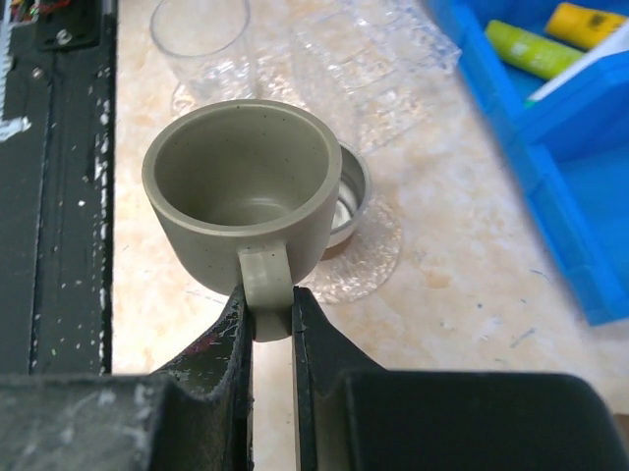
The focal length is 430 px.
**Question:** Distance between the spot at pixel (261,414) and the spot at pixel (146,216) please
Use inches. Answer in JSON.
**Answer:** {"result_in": 8.0}

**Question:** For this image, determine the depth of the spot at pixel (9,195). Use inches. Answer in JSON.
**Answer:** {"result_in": 15.3}

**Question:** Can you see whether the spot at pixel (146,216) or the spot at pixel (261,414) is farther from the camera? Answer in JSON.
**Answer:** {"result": "spot at pixel (146,216)"}

